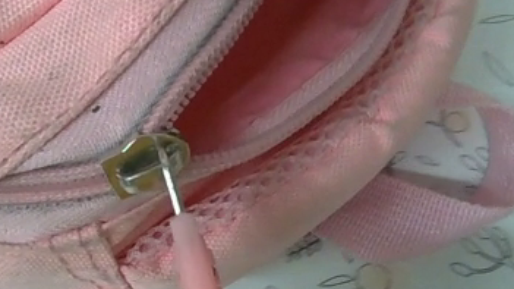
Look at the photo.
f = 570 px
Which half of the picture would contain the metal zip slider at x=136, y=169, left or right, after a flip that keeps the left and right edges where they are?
left
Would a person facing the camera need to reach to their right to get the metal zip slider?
yes
